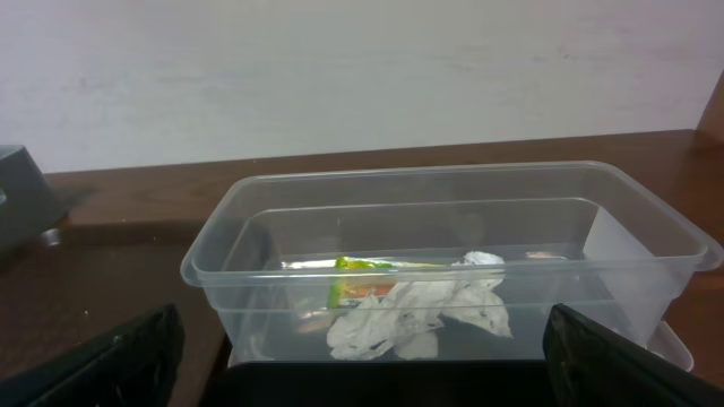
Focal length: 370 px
Q1. Okay, pixel [373, 287] versus pixel [507, 69]: which one's closer to the camera?
A1. Pixel [373, 287] is nearer the lens.

Q2. Could you check if pixel [95, 164] is closer to the camera than 1 m? Reply YES or NO.
A2. YES.

Q3. In this picture, how far from the camera is pixel [191, 83] in meters?
A3. The depth is 0.559 m.

Q4. Say how far pixel [95, 164] is from pixel [373, 287]. Give it in meters.
A4. They're about 0.631 m apart.

